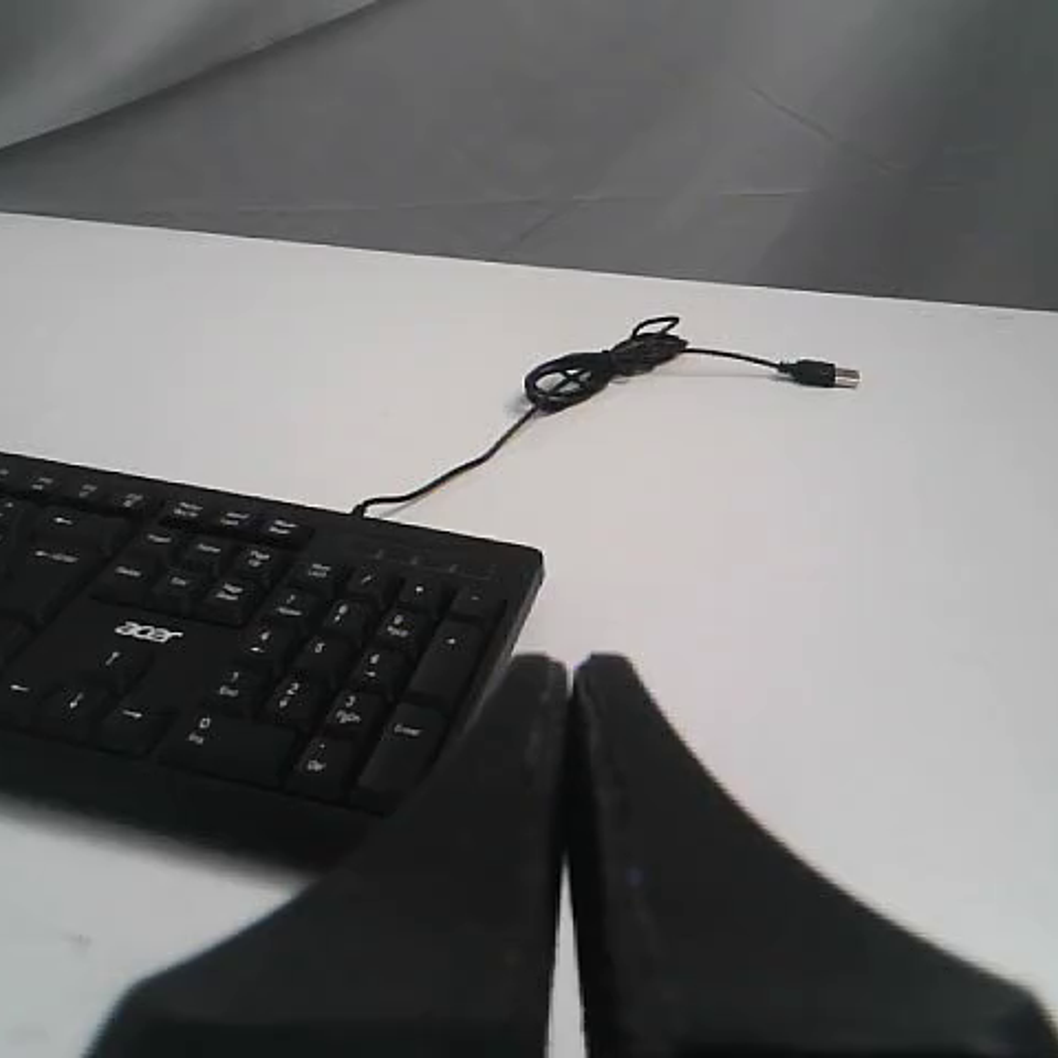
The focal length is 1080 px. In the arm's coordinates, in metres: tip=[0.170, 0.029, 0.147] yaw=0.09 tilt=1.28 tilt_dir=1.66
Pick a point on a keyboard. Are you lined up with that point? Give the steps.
Keyboard: pixel (181, 640)
Spot straight below the gripper: below the picture
Offset right in the picture ≈ -0.117 m
Offset up in the picture ≈ 0.177 m
Picture right, in the arm's axes = (cos(yaw), sin(yaw)) = (cos(0.09), sin(0.09)) = (0.996, 0.090)
Picture up, in the arm's axes = (-sin(yaw), cos(yaw)) = (-0.090, 0.996)
Move = offset right · picture right + offset up · picture up = -0.117 · (0.996, 0.090) + 0.177 · (-0.090, 0.996) = (-0.132, 0.166) m
Goal = tip + move = (0.170, 0.029) + (-0.132, 0.166) = (0.038, 0.195) m
Distance to move = √((-0.132)² + 0.166²) = 0.212 m
Lined up (within 0.02 m)? 0.212 ≥ 0.02, so no
